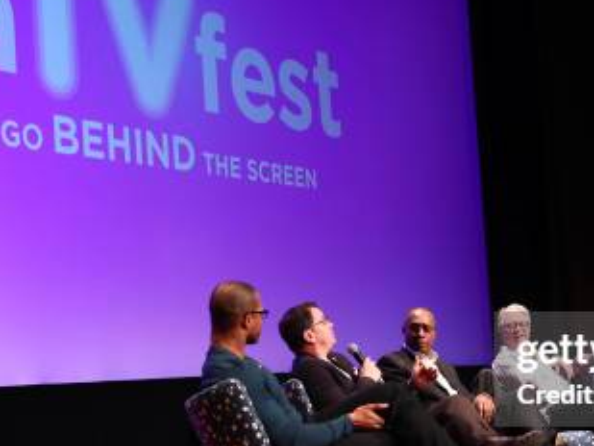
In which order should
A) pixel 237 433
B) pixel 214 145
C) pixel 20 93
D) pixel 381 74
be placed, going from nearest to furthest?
pixel 237 433 < pixel 20 93 < pixel 214 145 < pixel 381 74

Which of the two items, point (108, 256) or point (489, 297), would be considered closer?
point (108, 256)

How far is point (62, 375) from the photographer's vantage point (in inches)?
205

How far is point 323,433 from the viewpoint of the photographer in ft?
12.2

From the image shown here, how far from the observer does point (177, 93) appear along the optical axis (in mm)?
5911

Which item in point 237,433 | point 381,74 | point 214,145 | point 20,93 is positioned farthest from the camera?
point 381,74

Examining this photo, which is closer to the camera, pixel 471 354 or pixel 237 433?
pixel 237 433

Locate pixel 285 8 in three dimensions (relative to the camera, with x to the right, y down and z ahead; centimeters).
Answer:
(-6, -106, 667)

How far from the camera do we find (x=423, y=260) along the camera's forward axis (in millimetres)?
7483

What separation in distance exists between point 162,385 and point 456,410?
1.63 m

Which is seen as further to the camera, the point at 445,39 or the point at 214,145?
the point at 445,39

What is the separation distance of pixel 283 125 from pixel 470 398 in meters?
2.10

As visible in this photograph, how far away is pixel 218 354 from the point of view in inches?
151

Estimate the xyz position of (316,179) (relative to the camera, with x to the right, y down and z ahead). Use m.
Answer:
(0.10, -0.22, 6.70)

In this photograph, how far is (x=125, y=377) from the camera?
18.1ft

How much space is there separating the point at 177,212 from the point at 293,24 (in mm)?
1385

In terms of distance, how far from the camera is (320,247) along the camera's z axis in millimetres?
6616

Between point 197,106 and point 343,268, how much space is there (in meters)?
1.25

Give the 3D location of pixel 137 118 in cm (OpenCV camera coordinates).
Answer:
(-66, -44, 568)

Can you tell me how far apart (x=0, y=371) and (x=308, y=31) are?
8.73 feet

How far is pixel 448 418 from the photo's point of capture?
15.4 ft

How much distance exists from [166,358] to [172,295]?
269mm

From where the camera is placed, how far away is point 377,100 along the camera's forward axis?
733cm
